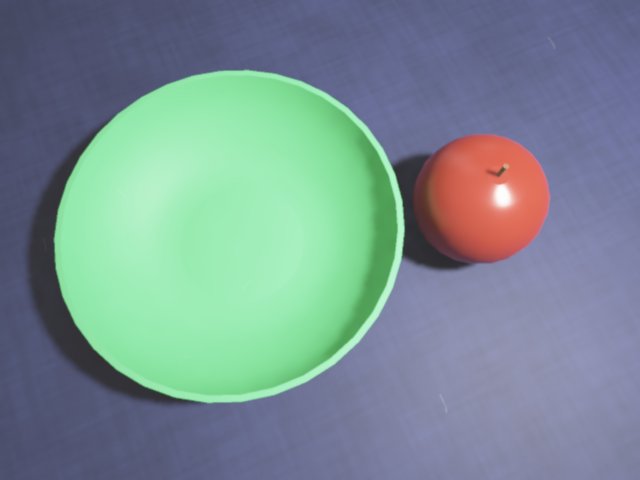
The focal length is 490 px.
Q: closer to camera: the spot at (471, 220) or the spot at (223, 323)?
A: the spot at (471, 220)
Q: Work out which of the spot at (465, 433) and the spot at (606, 162) is closer to the camera.
A: the spot at (465, 433)
Q: Distance of the bowl at (229, 236) from the lens?
A: 0.295 metres
Q: From this vantage point, how far off is the spot at (243, 59)?
A: 0.335 metres
Q: Quick check: how far is the bowl at (229, 236) from the spot at (606, 162)?
A: 0.241 metres
Q: What's the straight distance from the spot at (465, 433) over to the spot at (259, 78)?
A: 0.227 metres
Q: depth of the spot at (177, 477)
A: 0.261 metres
